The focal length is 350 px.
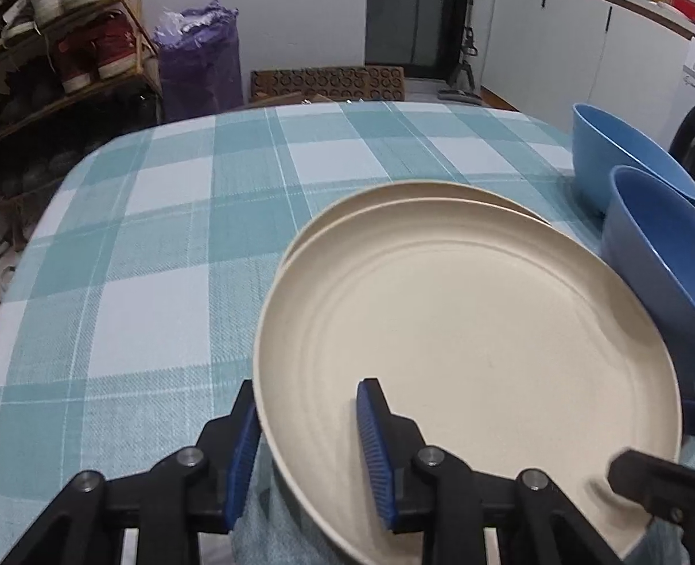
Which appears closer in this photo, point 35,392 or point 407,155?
point 35,392

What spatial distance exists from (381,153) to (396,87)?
0.900 meters

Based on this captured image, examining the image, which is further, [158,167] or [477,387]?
[158,167]

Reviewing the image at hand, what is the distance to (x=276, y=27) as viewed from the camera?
0.839m

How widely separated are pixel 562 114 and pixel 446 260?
63.87 inches

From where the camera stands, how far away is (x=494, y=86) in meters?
1.657

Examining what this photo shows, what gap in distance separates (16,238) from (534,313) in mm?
1382

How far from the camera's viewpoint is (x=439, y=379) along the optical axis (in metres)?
0.141

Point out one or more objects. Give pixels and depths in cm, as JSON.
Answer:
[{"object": "checked cloth", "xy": [130, 262], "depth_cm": 21.1}]

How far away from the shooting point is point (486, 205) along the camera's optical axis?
0.636 feet

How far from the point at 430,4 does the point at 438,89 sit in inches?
20.18

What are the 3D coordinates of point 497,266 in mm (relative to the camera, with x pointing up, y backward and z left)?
(10, -186, -85)

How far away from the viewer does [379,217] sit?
7.00 inches

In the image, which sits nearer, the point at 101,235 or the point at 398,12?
the point at 101,235

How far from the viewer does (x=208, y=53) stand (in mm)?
595

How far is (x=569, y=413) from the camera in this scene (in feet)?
0.428

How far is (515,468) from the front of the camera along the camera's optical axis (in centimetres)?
11.6

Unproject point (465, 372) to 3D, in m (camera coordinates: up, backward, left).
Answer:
(-0.038, -0.144, -0.052)
